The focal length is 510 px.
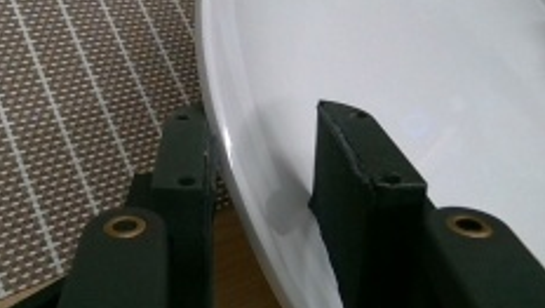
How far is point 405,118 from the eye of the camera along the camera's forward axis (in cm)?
17.8

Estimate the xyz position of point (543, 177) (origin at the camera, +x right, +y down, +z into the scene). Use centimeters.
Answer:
(10.1, 0.8, 20.2)

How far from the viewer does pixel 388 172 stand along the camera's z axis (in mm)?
76

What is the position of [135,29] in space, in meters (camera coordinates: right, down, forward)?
(-0.042, -0.038, 0.149)

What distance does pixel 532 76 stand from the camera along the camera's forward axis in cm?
21.6

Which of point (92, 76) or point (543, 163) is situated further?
point (543, 163)

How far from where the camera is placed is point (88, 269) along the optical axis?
6.0 cm

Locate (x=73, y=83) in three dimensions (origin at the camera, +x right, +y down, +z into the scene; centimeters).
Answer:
(-5.3, -1.9, 13.1)

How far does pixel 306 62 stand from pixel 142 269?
0.099 metres

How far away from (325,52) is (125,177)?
7.3cm

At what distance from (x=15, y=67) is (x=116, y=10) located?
3.7 centimetres

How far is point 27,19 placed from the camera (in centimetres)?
13.0

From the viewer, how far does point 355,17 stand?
0.175 meters

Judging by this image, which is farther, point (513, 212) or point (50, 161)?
point (513, 212)

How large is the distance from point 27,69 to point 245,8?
5.9 cm

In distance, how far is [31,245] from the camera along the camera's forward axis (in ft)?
0.363

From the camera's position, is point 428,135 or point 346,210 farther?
point 428,135

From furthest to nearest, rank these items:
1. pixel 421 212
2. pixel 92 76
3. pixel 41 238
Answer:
1. pixel 92 76
2. pixel 41 238
3. pixel 421 212

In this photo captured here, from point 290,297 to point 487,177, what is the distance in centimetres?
13.0

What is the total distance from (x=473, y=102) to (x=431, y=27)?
3.3 centimetres

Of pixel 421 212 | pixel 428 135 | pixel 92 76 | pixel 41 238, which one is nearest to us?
pixel 421 212

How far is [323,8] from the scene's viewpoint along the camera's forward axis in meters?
0.163

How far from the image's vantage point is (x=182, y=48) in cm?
15.7
